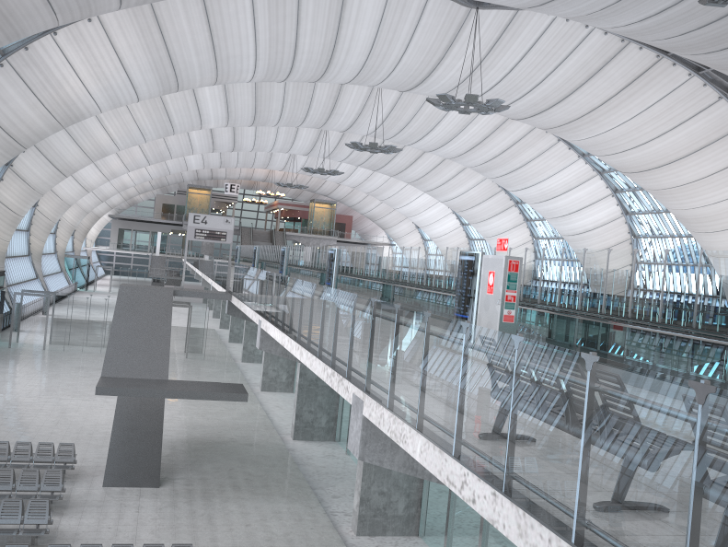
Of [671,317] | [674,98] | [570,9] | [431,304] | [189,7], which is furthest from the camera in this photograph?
[674,98]

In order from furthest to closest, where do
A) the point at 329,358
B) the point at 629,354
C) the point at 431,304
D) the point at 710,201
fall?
the point at 710,201
the point at 431,304
the point at 629,354
the point at 329,358

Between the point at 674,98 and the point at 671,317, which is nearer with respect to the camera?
the point at 671,317

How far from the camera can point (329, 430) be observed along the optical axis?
29657 mm

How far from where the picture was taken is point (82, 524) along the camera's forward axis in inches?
735

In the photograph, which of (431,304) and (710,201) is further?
(710,201)

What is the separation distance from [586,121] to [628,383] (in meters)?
45.8

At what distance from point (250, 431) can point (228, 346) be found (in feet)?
88.0

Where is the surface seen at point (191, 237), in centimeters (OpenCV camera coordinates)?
(-589, -125, 2826)

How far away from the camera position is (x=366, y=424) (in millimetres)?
9259

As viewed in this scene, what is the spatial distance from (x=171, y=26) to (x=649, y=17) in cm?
2115

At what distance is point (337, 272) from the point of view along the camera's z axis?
95.8 ft

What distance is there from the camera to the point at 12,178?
55981 millimetres

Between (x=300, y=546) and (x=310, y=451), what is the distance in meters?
9.48

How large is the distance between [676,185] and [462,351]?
47647 mm

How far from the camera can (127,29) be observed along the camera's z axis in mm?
37255

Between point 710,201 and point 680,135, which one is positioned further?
point 710,201

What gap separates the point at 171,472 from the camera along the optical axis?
23448 millimetres

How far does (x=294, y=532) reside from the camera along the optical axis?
1927 cm

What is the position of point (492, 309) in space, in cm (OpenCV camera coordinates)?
(231, 65, 1455)

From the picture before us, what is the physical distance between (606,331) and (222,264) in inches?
862

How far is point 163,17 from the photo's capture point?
37.2 metres

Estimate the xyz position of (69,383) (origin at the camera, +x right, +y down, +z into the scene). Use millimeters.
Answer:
(-12782, 4774, 36135)
